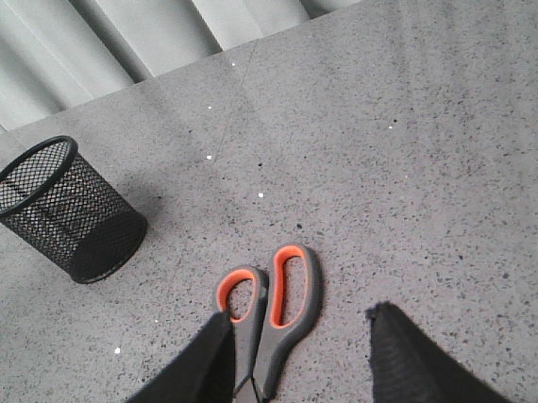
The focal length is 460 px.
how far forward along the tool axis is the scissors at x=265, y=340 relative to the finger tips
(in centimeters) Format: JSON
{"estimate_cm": 13.5}

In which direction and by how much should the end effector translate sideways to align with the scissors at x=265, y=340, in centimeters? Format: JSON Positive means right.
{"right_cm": -2.3}

